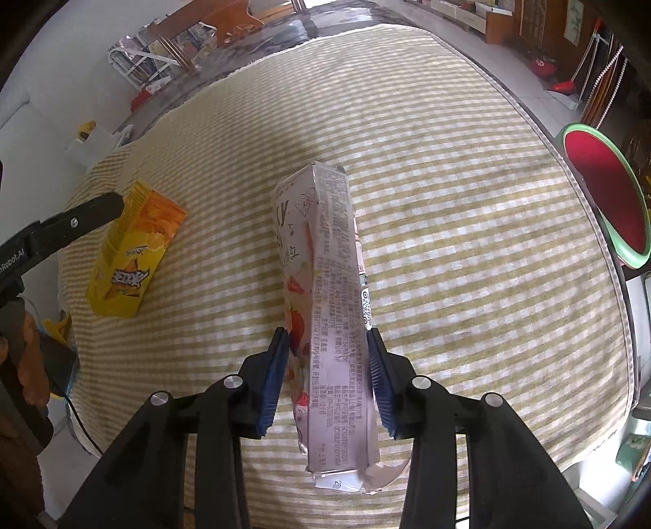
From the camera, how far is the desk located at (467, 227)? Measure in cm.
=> 13.9 cm
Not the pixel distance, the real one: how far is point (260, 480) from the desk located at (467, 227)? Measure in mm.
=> 227 mm
